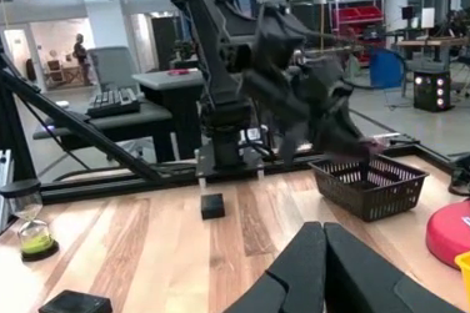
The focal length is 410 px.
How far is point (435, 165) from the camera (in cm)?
73.0
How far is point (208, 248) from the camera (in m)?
0.52
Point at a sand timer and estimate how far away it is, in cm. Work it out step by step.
Location: (21, 192)
Edge pixels: (18, 181), (43, 257)
Apparent size = √((43 − 18)² + (257 − 181)²) = 80 px
Real size ≈ 10.6 cm
Depth = focal length × real size ÷ apparent size = 410 × 10.6 ÷ 80 = 54.3 cm
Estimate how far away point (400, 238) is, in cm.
50.1
